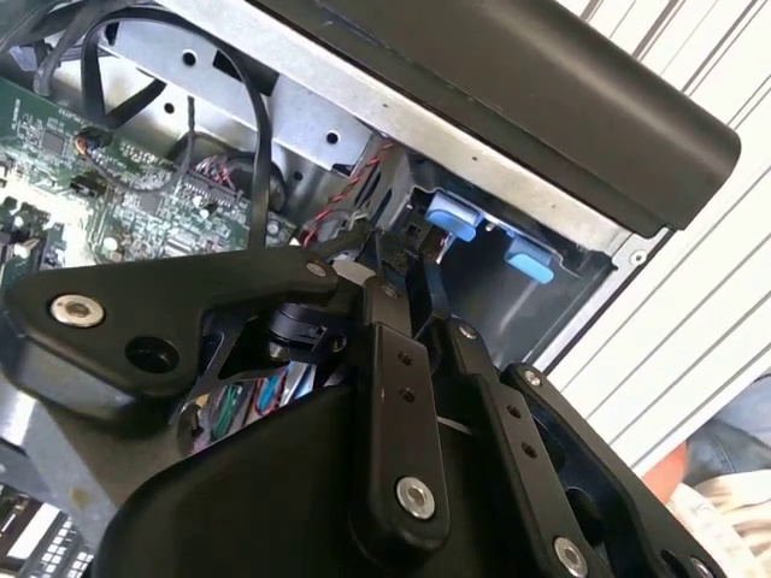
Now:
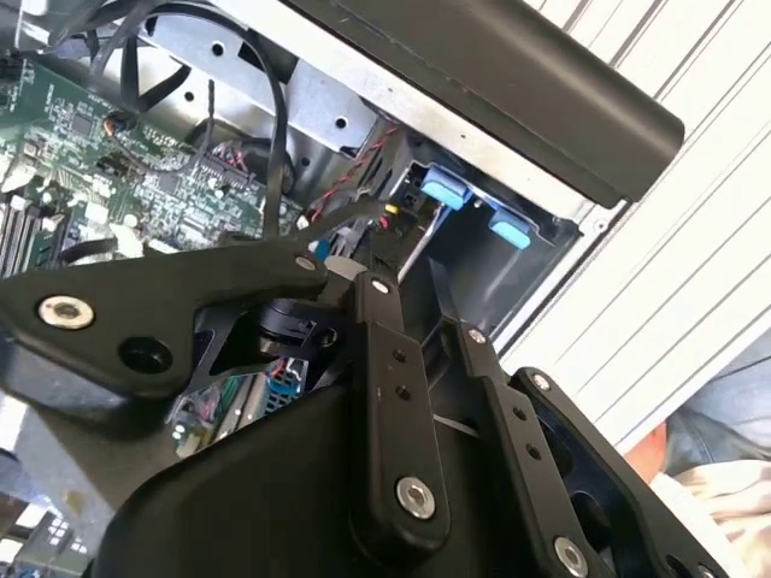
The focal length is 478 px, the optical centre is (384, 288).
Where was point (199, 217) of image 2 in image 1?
[184, 238]
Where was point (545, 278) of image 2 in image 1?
[571, 317]
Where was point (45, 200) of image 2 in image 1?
[17, 224]
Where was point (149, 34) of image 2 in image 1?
[110, 43]
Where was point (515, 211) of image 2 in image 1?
[535, 240]
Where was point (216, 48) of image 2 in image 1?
[187, 57]
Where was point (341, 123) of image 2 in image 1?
[332, 138]
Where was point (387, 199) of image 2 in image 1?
[386, 228]
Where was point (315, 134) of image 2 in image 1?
[303, 150]
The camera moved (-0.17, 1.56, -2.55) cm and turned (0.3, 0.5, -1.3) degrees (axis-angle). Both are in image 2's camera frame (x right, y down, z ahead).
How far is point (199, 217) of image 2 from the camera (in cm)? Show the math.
Match in image 1: (184, 238)
Lens distortion: small
With the camera's turn undone = (184, 238) rotated by (-0.3, -0.5, 1.3) degrees = (180, 236)
Disparity in x = 180 - 199 = -19 px
Pixels from centre = 180 - 384 = -204 px
Depth = (focal length × move right - pixels from centre × move ahead) / disparity = (478 × (-0.17) - (-204) × (-2.55)) / (-19) = (-81.26 - 520.2) / (-19) = -601.46 / (-19) = 31.7 cm
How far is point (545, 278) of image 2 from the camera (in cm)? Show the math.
Match in image 1: (571, 317)
Lens distortion: small
With the camera's turn undone = (571, 317) rotated by (-0.3, -0.5, 1.3) degrees = (566, 324)
Disparity in y = 324 - 278 = 46 px
Pixels from centre = 324 - 288 = 36 px
Depth = (focal length × move down - pixels from centre × move ahead) / disparity = (478 × 1.56 - 36 × (-2.55)) / 46 = (745.68 - (-91.8)) / 46 = 837.48 / 46 = 18.2 cm
